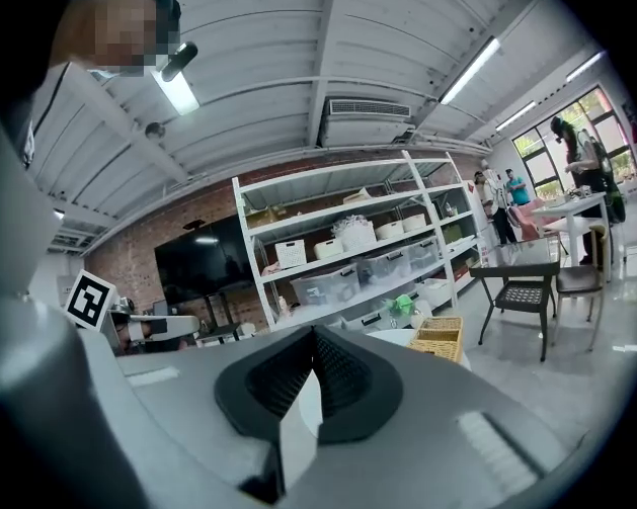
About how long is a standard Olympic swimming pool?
A standard Olympic swimming pool is 50 metres long.
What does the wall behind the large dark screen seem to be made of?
The wall seems to be made of brick.
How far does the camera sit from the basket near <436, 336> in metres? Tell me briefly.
Maybe 0.34 m.
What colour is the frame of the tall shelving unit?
The frame of the tall shelving unit is white.
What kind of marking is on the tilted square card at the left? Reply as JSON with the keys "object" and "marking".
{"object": "square card", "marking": "black and white blocky marker pattern"}
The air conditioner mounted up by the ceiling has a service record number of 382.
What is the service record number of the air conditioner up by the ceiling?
Its service record number is 382.
